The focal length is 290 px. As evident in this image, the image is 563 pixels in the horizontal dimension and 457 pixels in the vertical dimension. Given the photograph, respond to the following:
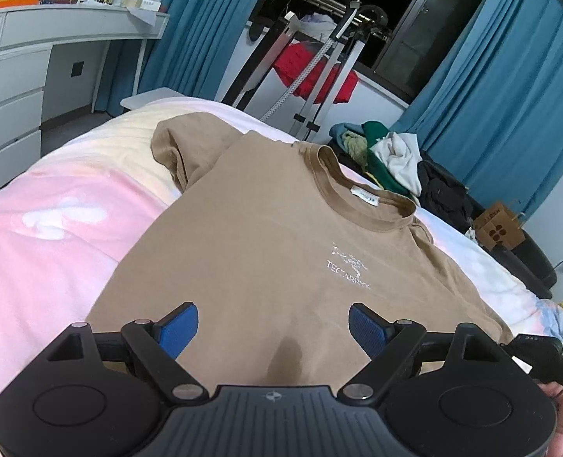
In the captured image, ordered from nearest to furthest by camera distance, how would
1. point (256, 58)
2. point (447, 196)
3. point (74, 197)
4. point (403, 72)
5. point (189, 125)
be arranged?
point (74, 197)
point (189, 125)
point (256, 58)
point (447, 196)
point (403, 72)

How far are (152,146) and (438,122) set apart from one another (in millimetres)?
1604

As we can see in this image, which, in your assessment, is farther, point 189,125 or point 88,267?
point 189,125

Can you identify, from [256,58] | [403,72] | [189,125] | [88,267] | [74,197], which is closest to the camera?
[88,267]

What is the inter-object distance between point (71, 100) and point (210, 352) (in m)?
1.827

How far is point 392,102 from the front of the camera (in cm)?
146.7

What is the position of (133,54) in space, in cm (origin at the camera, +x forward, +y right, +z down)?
(130.2, -84.8, -102.6)

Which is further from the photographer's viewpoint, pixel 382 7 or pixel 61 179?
pixel 382 7

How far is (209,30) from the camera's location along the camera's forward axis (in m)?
1.292

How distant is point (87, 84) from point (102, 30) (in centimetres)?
69.9

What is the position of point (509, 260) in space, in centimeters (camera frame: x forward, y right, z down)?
(101.2, 103.8, 13.1)

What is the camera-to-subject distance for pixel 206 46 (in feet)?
4.416

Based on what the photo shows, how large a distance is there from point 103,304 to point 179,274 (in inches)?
2.33

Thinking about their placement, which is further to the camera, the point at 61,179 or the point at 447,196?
the point at 447,196

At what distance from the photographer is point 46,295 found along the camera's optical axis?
12.9 cm

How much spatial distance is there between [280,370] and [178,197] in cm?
18.3

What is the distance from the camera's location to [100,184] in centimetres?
22.3

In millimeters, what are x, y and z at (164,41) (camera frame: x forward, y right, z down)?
(1312, -663, -1084)

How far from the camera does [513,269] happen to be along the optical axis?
1.007 m

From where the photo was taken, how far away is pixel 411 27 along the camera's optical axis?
1.302 meters

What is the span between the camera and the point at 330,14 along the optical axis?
5.301ft

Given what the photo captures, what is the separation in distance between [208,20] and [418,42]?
122.9 centimetres

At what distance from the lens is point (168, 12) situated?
123.0 cm
